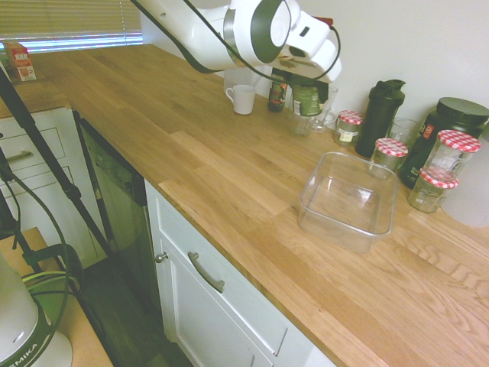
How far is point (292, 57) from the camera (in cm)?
60.1
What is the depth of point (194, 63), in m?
0.513
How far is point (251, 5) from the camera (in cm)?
42.8
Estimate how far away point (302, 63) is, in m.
0.588
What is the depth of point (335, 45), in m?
0.542
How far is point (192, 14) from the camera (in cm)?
47.3
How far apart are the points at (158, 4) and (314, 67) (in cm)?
30.5
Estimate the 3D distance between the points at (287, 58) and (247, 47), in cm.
19.1
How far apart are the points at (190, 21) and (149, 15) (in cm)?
7.0
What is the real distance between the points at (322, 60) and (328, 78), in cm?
4.7
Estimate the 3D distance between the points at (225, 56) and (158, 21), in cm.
10.8
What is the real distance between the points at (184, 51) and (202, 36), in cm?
4.4
